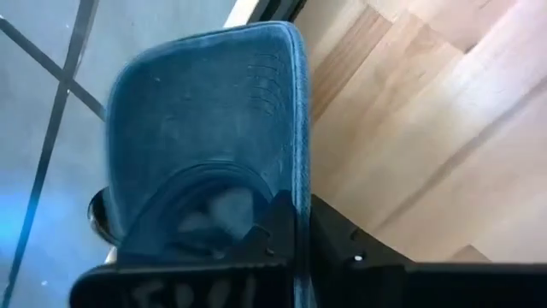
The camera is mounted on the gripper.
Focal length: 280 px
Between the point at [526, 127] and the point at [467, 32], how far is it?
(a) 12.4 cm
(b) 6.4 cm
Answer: b
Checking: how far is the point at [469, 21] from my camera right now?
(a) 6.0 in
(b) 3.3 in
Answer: a
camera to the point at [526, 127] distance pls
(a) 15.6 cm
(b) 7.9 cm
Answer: a
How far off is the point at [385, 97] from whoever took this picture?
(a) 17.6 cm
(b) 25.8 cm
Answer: a
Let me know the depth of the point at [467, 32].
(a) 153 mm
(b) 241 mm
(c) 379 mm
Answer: a
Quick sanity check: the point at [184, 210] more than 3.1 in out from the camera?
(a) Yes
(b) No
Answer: a
